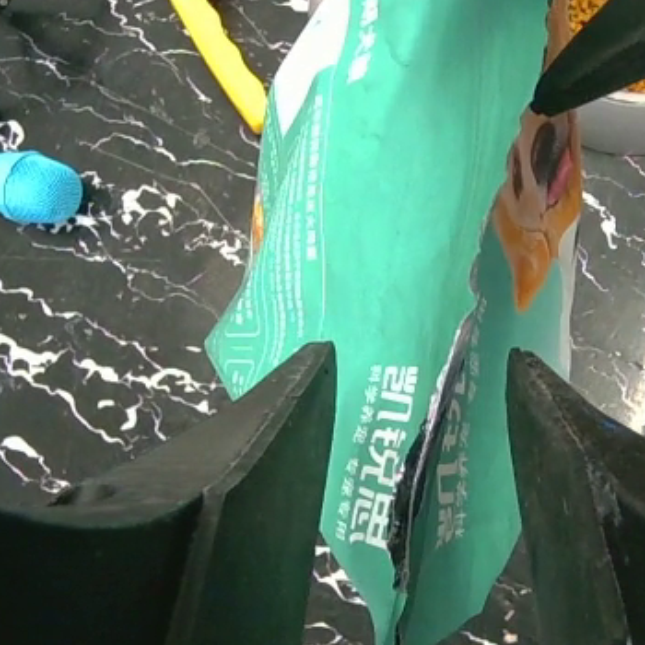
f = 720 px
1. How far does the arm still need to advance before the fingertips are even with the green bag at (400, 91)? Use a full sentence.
Along the gripper's pointing direction, the green bag lies ahead of the fingertips by 6.9 cm.
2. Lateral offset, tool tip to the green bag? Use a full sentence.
The sideways correction needed to align the end effector with the green bag is 0.5 cm left.
